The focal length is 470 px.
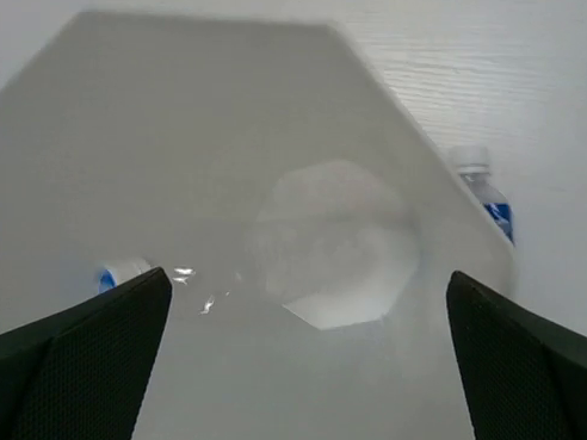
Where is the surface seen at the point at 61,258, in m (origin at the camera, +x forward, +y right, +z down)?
(0.520, -0.250, 0.041)

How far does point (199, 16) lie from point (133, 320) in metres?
0.402

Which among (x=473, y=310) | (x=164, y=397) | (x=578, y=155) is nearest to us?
(x=473, y=310)

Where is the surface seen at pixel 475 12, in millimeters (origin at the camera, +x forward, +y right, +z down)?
(385, 154, -175)

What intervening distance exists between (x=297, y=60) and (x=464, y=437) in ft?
1.229

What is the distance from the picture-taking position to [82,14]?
0.493 metres

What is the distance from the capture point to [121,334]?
0.118 meters

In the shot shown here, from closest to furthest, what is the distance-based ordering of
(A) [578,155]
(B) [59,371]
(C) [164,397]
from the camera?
1. (B) [59,371]
2. (A) [578,155]
3. (C) [164,397]

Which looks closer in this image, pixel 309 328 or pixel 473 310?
pixel 473 310

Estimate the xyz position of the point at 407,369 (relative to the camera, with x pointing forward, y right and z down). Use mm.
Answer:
(417, 104, 136)

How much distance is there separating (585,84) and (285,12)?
10.48 inches

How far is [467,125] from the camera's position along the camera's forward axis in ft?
1.285

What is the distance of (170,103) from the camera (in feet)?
1.546

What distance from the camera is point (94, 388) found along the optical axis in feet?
0.345

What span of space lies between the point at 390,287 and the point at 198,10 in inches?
12.62

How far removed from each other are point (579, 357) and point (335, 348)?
14.58 inches

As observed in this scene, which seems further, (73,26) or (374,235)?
(73,26)

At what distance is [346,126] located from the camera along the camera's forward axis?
42.2 cm

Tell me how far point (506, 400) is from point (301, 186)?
13.69 inches

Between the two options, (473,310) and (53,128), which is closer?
(473,310)

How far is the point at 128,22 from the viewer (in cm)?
47.9

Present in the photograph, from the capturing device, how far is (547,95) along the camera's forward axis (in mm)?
372

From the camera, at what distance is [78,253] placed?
513 millimetres
